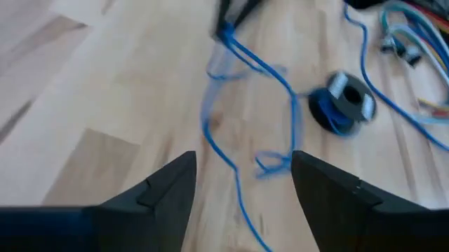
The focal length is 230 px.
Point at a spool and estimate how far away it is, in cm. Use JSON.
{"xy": [342, 102], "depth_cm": 23.9}
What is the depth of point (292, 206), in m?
0.20
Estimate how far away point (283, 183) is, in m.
0.21
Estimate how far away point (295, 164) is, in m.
0.10
